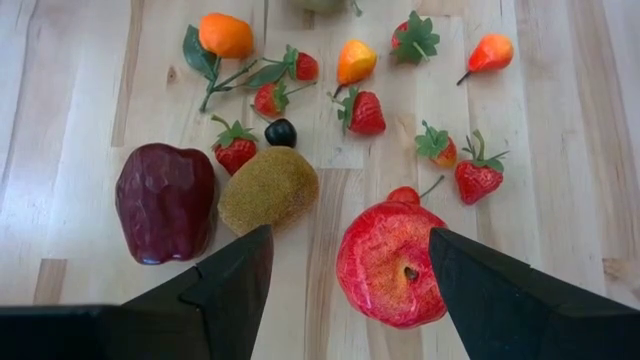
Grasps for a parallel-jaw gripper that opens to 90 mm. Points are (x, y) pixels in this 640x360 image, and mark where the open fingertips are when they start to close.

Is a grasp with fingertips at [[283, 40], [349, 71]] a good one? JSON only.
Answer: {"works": false, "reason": "finger_hits_object"}

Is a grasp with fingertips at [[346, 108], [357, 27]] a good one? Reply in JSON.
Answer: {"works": false, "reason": "blocked"}

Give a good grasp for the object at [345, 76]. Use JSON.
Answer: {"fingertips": [[326, 68], [387, 71]]}

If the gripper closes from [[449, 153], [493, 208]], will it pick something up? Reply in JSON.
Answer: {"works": true}

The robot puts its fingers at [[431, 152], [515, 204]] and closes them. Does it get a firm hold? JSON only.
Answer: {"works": true}

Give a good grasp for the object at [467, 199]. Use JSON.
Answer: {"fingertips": [[455, 151], [489, 212]]}

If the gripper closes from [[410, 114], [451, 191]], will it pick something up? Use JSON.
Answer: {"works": false, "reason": "blocked"}

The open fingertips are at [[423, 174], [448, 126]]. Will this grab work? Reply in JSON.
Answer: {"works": true}

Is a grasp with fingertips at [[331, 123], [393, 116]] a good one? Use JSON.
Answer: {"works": true}

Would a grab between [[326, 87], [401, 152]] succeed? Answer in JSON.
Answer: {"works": true}

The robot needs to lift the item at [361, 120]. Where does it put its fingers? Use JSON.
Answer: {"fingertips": [[327, 111], [399, 121]]}

